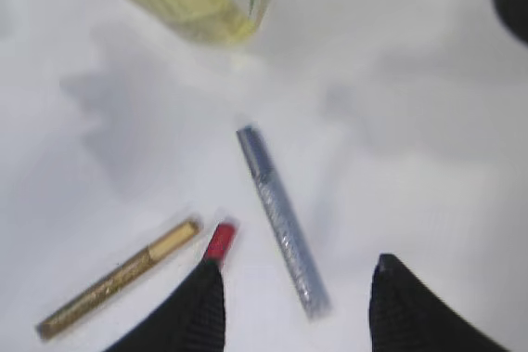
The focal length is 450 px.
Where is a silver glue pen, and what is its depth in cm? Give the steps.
Pixel: (280, 219)
Edges: (245, 126), (321, 316)
Span in pixels = √((321 − 245)² + (316 − 126)²) = 205 px
Actual span ≈ 13.0 cm
Depth = focal length × actual span / span in pixels = 450 × 13.0 / 205 = 28.5 cm
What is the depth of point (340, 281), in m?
0.289
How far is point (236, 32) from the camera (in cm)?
28.4
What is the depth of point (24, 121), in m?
0.319
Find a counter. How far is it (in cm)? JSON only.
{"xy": [445, 191], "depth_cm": 28.3}
